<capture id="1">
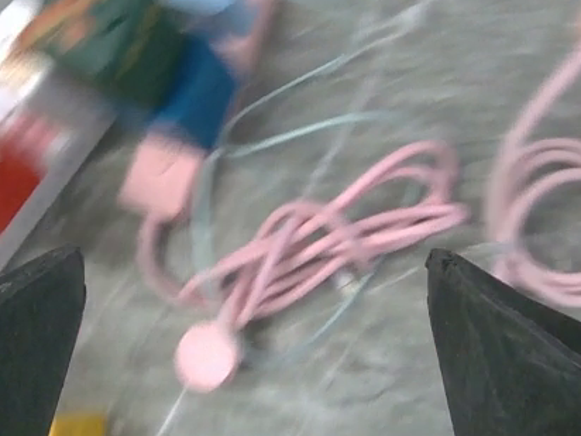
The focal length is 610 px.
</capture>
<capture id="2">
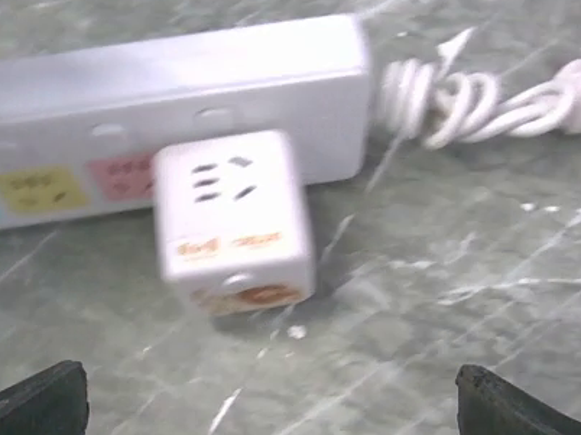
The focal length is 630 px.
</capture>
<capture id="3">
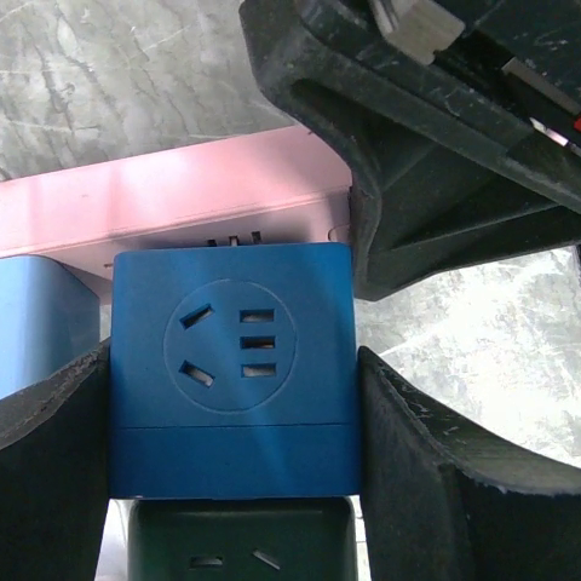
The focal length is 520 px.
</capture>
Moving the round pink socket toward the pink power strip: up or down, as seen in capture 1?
up

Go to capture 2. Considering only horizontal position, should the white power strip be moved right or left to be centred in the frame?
right

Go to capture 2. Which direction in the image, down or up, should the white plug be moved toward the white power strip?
up

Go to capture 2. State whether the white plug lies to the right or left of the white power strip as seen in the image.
right

